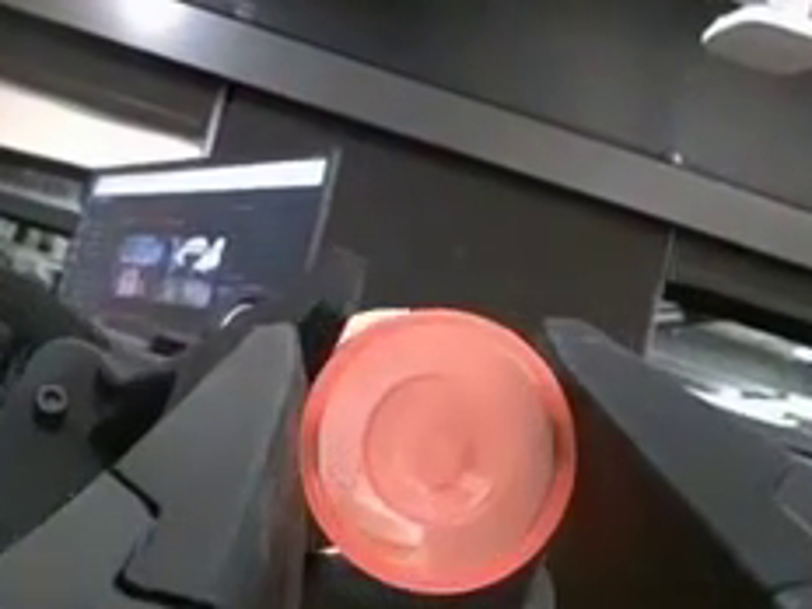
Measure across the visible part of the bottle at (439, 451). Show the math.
Physical size ≈ 2.3 cm
Opposite edges: (439, 309), (439, 596)
Size in the image = 596 − 309 = 287 px
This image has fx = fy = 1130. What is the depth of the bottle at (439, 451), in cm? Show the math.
Distance = focal length × physical size ÷ size in the image = 1130 × 2.3 ÷ 287 = 9.1 cm
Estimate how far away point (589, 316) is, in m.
3.52
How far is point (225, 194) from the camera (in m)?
1.12
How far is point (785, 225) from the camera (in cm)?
361.4
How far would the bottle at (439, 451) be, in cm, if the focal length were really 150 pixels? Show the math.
Distance = focal length × physical size ÷ size in the image = 150 × 2.3 ÷ 287 = 1.2 cm
